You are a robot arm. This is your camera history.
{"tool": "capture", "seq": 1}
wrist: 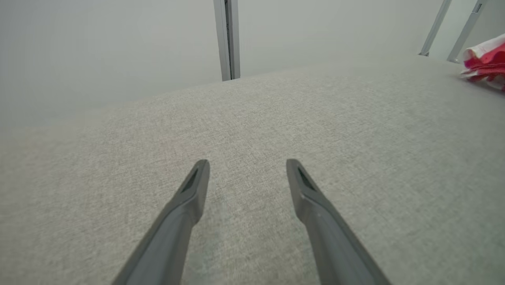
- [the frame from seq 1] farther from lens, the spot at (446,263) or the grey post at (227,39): The grey post at (227,39)
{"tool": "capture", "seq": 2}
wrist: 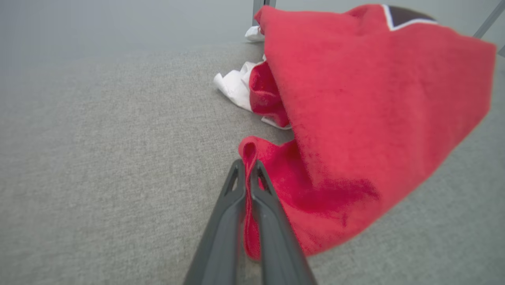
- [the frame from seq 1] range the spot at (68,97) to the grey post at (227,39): 44 cm
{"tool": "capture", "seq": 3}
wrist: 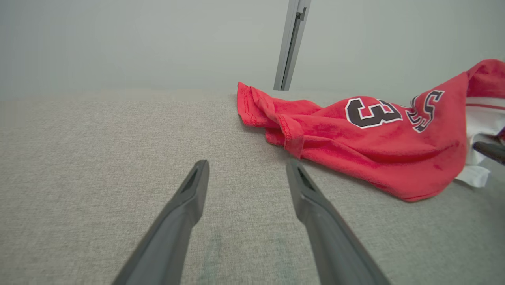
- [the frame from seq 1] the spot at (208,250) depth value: 10 cm
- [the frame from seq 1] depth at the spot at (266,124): 19 cm
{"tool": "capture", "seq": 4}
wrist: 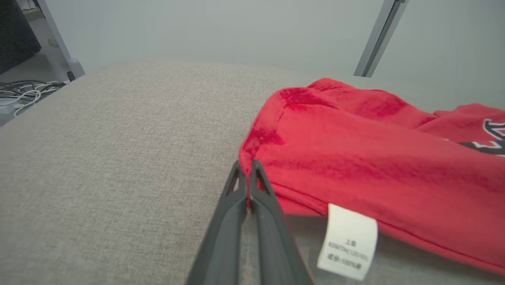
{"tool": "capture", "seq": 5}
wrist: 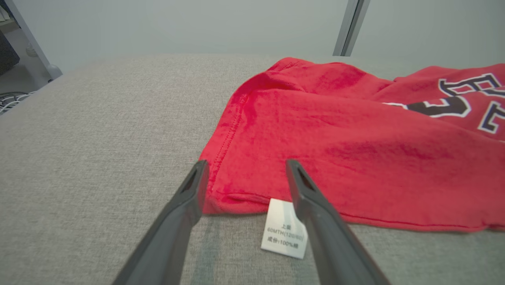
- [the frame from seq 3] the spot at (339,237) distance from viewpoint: 6 cm
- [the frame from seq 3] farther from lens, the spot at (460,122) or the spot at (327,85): The spot at (327,85)
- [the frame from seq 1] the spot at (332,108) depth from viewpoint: 21 cm
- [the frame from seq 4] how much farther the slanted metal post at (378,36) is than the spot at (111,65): 22 cm
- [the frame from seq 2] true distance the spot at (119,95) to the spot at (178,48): 12 cm
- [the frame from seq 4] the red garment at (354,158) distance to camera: 14 cm
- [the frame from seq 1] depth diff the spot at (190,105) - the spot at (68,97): -22 cm
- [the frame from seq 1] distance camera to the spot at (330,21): 64 cm
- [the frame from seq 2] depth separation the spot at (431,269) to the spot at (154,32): 37 cm
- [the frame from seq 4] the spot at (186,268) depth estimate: 11 cm
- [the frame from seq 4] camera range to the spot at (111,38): 60 cm
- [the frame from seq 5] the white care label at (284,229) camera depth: 12 cm
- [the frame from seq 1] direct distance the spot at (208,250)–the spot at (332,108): 19 cm
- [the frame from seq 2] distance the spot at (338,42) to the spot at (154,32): 51 cm
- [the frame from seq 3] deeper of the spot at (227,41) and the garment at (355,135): The spot at (227,41)
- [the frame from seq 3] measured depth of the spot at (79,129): 23 cm
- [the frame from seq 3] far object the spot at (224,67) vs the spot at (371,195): The spot at (224,67)
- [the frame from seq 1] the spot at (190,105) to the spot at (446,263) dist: 25 cm
